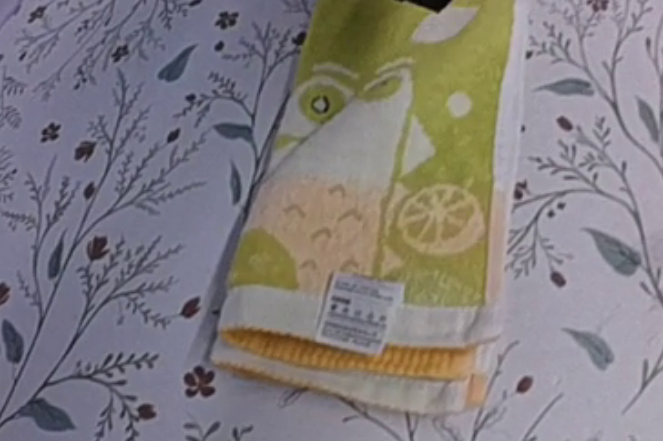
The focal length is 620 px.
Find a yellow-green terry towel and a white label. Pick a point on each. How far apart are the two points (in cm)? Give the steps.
Yellow-green terry towel: pixel (367, 268), depth: about 27.1 cm
White label: pixel (361, 305), depth: about 25.7 cm
Offset in the image plane: about 1.4 cm
Depth offset = 27.1 - 25.7 = 1.4 cm
Straight-line distance = sqrt(offset in the image plane^2 + depth offset^2) = sqrt(1.4^2 + 1.4^2) = 2.0 cm
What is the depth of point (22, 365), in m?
0.316
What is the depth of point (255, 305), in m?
0.262
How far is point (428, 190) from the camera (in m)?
0.280
